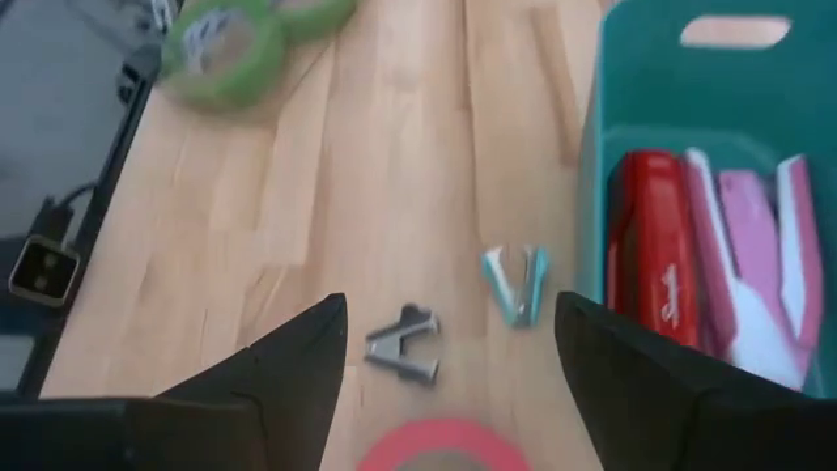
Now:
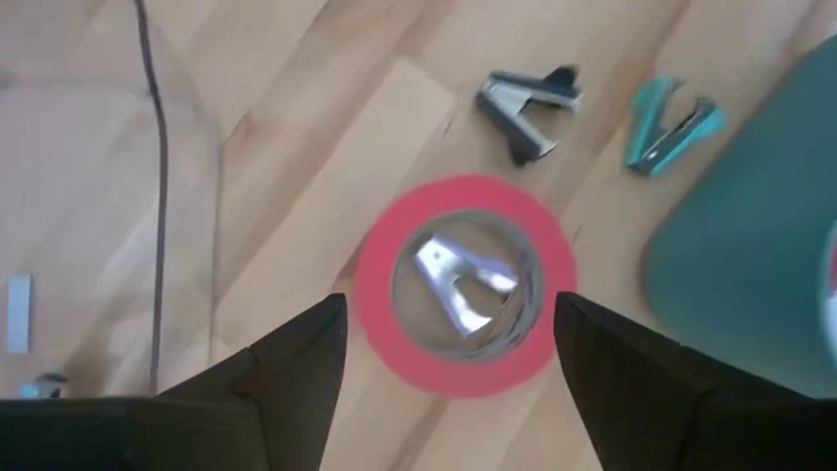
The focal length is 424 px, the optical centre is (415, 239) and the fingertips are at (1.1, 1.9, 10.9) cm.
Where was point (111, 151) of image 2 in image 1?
out of view
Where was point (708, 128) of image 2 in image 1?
[542, 265]
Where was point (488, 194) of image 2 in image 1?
[423, 434]
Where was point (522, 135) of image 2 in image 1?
[410, 371]
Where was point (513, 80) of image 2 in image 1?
[382, 333]
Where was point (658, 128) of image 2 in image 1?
[512, 288]
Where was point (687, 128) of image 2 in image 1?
[530, 275]
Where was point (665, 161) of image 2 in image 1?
[534, 306]
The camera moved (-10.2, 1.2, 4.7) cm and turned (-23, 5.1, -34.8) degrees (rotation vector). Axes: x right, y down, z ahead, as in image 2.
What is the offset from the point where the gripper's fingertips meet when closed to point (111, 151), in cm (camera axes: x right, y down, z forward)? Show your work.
Same point in image 1: out of view, so can't triangulate
Depth by eye ≈ 22.1 cm
Right of the camera ≈ -16.0 cm
Down from the camera ≈ -4.6 cm
From the fingertips = (right, down, depth) − fingertips = (-16.0, -4.6, 22.1) − (1.1, 1.9, 10.9) = (-17.1, -6.5, 11.2) cm
Between the fingers? no
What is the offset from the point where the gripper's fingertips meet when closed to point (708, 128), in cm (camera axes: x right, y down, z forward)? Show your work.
Same point in image 1: (542, 265)
Lens distortion: small
Without the rotation = (542, 265) rotated by (23, -5.1, 34.8) degrees = (519, 160)
Shift in x = 519 − 708 = -189 px
Pixels from centre = 519 − 415 = 104 px
Depth = (focal length × move right − pixels from centre × move ahead) ÷ shift = (424 × (-10.2) − 104 × 4.7) ÷ (-189) = (-4324.8 − 488.8) ÷ (-189) = -4813.6 ÷ (-189) = 25.5 cm
Right of the camera ≈ 17.8 cm
Down from the camera ≈ -6.7 cm
From the fingertips = (right, down, depth) − fingertips = (17.8, -6.7, 25.5) − (1.1, 1.9, 10.9) = (16.7, -8.6, 14.6) cm
Between the fingers? no
